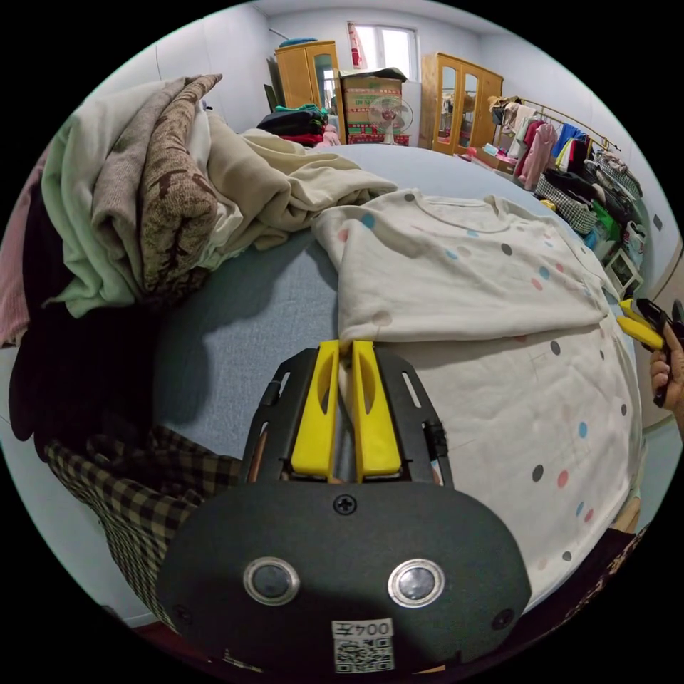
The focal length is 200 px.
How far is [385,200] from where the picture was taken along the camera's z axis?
280 mm

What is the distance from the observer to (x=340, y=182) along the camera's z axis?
0.261 meters

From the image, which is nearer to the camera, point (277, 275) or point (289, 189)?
point (289, 189)

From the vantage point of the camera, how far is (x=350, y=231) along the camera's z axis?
236 millimetres

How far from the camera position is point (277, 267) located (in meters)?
0.255

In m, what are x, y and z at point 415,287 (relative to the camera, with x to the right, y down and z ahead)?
(0.080, -0.068, 0.210)

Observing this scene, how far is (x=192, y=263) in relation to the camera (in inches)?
6.98

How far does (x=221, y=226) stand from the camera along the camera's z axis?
169 mm

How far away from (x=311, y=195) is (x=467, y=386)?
320 mm

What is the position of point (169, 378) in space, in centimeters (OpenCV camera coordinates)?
(-22.1, 3.7, 19.8)

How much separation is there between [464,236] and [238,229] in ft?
1.001

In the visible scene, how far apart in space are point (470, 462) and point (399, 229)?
27.3 centimetres

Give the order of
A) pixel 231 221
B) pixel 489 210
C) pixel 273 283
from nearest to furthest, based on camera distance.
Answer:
pixel 231 221 → pixel 273 283 → pixel 489 210

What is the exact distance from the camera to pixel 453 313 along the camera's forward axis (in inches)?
7.64

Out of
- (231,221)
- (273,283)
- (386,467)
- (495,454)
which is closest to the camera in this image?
(386,467)

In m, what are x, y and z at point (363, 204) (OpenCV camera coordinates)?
(0.033, -0.251, 0.297)

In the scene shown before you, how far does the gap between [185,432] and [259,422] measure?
177mm

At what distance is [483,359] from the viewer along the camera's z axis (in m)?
0.171

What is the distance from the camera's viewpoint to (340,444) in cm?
15.5

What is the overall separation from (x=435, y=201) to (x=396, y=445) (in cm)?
42.4

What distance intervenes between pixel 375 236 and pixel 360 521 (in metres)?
0.282

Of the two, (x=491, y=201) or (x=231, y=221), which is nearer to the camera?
(x=231, y=221)

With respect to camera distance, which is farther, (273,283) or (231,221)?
(273,283)
